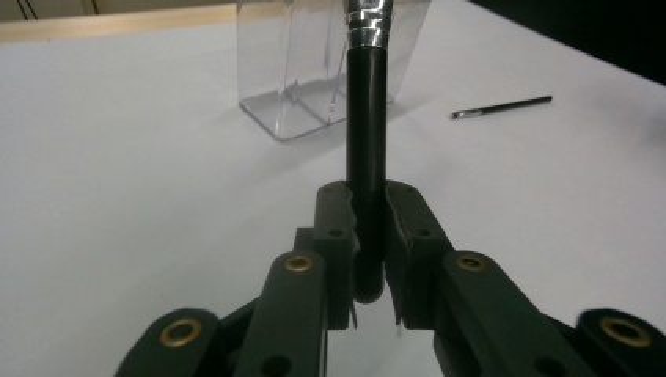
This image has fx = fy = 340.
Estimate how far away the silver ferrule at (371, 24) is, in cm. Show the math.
Physical size ≈ 1.0 cm
Endpoints: (347, 24), (390, 24)
Apparent size = 390 − 347 = 43 px
Depth = focal length × physical size ÷ apparent size = 340 × 1.0 ÷ 43 = 7.9 cm
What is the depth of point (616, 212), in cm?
24.8
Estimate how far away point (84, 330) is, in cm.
13.3
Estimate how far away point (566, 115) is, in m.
0.35
